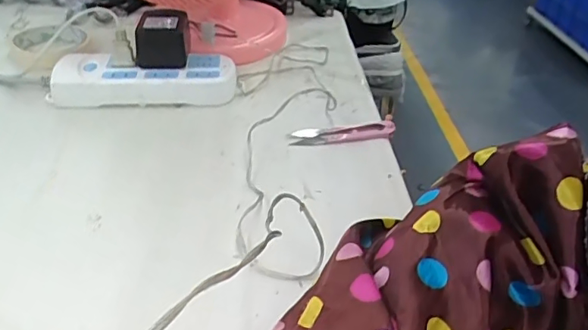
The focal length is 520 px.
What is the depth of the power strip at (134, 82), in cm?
55.4
